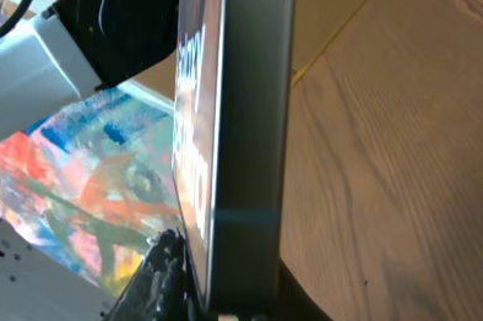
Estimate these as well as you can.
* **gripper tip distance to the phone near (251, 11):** 6.5 cm.
